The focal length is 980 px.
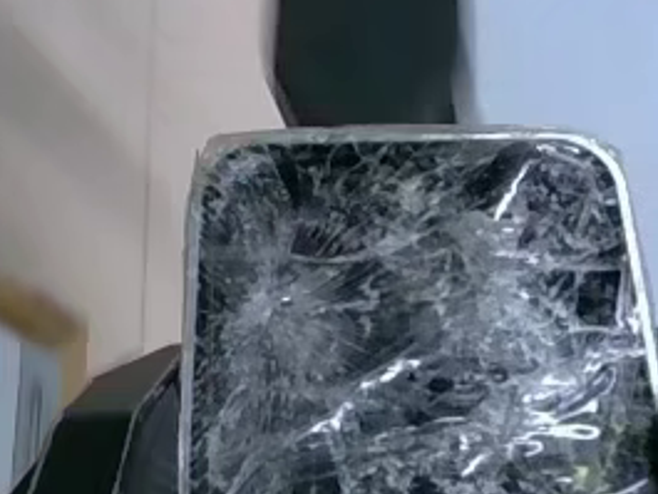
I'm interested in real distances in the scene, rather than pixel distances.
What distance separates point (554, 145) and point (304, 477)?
0.139 feet

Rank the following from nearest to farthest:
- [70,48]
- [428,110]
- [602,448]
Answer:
[602,448] < [428,110] < [70,48]

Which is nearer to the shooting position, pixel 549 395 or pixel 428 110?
pixel 549 395

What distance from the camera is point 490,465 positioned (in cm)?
8.6

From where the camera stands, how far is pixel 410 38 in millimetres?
139

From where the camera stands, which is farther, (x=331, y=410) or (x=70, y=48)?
(x=70, y=48)

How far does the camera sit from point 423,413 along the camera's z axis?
0.088 meters

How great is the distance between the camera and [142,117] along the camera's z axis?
37.8 cm

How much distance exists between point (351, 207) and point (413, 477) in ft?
0.091

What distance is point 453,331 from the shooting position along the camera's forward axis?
0.092 metres

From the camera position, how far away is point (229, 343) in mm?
91

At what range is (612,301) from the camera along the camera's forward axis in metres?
0.092

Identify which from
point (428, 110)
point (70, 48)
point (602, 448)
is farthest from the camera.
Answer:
point (70, 48)

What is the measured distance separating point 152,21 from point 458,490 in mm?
369

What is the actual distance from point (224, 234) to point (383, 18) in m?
0.057

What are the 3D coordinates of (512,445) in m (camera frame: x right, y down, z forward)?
(0.016, 0.018, 0.086)

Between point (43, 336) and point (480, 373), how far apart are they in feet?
0.429

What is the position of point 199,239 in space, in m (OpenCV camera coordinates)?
(-0.013, -0.001, 0.096)

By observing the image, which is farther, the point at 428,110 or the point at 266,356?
the point at 428,110

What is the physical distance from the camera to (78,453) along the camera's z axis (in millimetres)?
77

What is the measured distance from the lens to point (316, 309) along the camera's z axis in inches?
3.66

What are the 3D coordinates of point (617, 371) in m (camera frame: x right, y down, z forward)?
(0.026, 0.011, 0.089)

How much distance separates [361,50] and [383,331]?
59 millimetres
